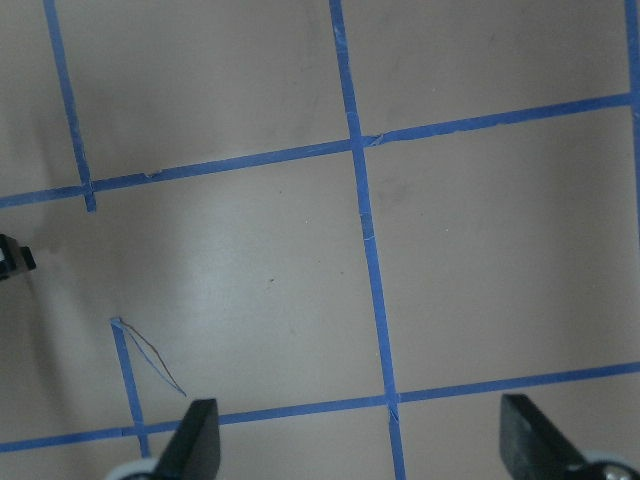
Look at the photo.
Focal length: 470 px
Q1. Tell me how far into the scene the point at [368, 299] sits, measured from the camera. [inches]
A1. about 16.8 in

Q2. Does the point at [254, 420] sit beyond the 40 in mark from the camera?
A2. no

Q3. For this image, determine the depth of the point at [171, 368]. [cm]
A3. about 44.4 cm

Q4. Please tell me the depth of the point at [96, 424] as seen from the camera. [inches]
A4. about 18.0 in

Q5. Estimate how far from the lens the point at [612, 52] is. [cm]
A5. about 38.5 cm

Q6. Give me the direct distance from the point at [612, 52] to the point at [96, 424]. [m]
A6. about 0.579 m

